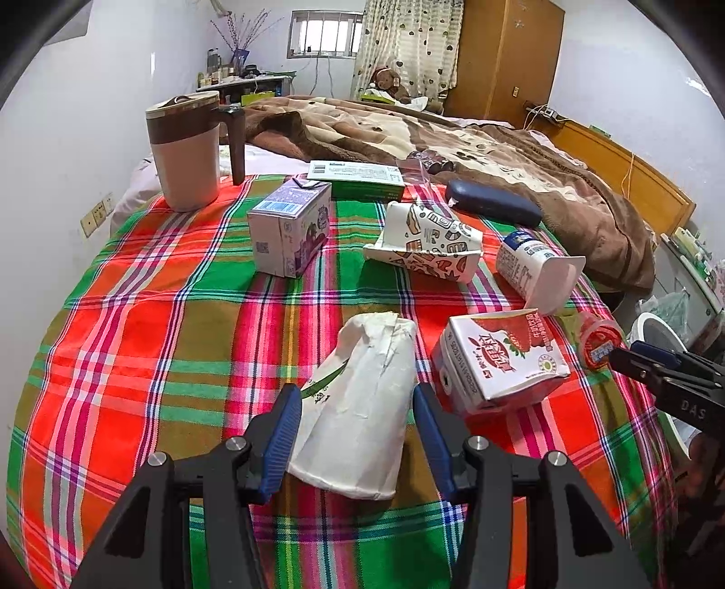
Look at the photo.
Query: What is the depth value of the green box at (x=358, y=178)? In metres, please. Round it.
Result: 0.28m
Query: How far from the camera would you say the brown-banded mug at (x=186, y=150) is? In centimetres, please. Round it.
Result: 21cm
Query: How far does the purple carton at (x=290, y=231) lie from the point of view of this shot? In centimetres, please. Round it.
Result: 17cm
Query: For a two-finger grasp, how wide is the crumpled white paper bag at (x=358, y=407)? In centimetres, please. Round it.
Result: 4cm
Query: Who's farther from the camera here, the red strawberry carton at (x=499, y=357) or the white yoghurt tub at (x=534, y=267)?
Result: the white yoghurt tub
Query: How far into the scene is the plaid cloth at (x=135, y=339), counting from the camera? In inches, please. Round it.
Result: 6in
